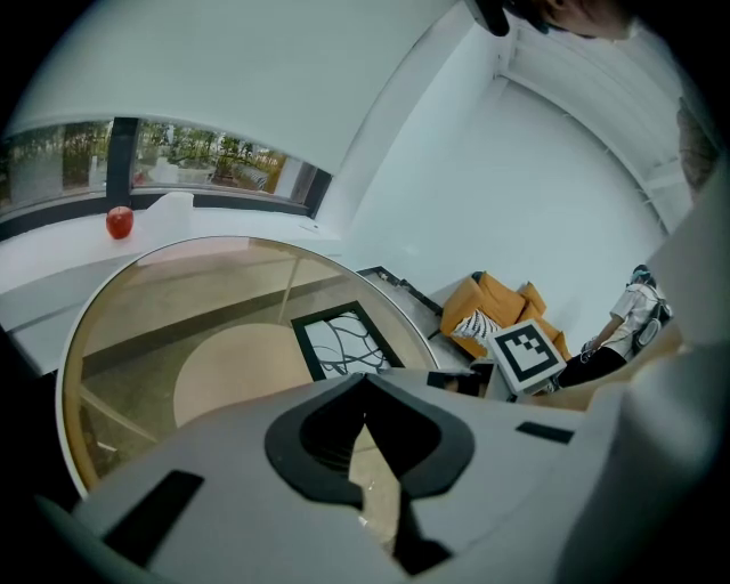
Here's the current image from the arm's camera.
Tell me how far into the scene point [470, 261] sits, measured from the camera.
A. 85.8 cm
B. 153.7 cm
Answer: B.
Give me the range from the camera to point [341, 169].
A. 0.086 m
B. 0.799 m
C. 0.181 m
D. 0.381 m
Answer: B.
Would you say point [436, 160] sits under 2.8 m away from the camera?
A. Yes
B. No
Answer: A.
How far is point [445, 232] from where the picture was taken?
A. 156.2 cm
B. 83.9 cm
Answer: A.
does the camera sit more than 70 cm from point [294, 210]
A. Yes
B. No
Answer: A.
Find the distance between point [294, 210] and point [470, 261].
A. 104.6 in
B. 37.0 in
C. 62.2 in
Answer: C.
